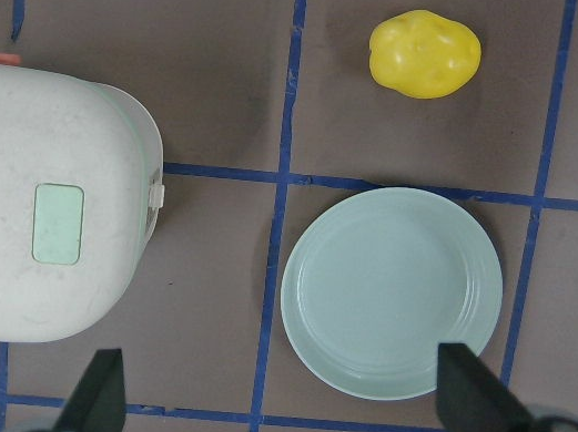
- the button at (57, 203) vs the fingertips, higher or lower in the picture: higher
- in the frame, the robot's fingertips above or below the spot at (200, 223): below
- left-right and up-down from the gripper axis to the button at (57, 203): 11.1 centimeters left / 3.0 centimeters up
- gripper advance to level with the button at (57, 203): 12.3 centimeters
